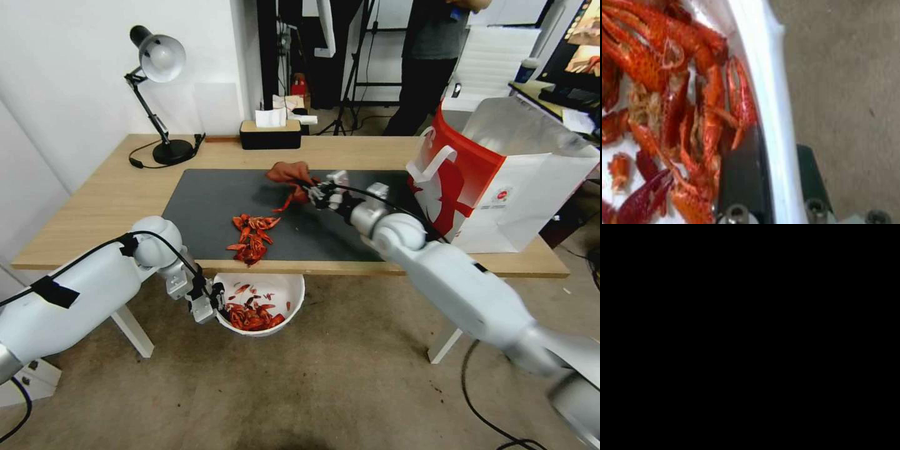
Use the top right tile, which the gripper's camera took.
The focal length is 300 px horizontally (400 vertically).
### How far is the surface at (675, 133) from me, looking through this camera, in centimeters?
16.2 centimeters

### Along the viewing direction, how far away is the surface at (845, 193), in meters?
0.716 meters

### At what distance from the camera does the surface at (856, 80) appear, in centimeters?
69.4 centimeters

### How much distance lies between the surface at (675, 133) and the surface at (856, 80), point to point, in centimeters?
60.6 centimeters

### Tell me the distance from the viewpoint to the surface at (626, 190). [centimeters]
18.0 centimeters

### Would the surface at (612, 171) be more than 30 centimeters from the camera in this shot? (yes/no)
no

